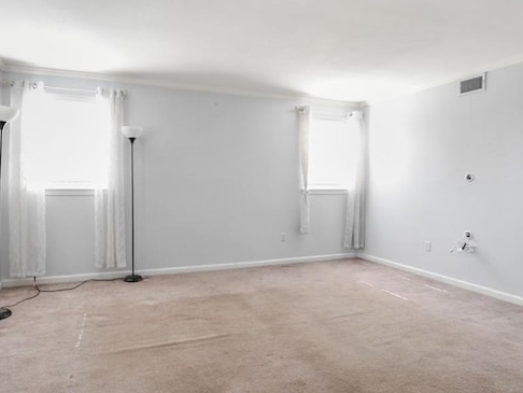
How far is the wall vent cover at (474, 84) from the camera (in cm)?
394.7
